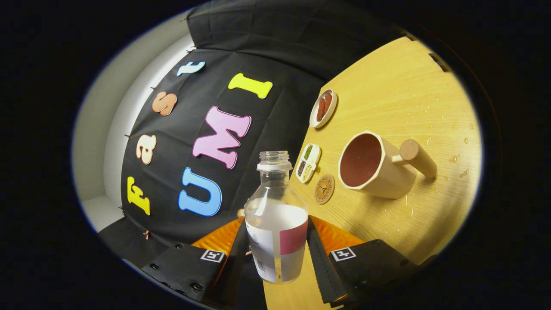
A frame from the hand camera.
Q: What's the distance from my viewpoint to the cream cup at 373,166, in cm?
A: 19.5cm
Q: Work out how far the small round brown coaster at 324,188 is from the camera's viewpoint. [cm]
A: 38.6cm
Q: Please determine whether the spot at 270,248 is closer to the camera than the white divided dish at 309,162. Return a boolean.
A: true
Q: Which object, the spot at 229,187 or the spot at 196,247, has more distance to the camera?
A: the spot at 229,187
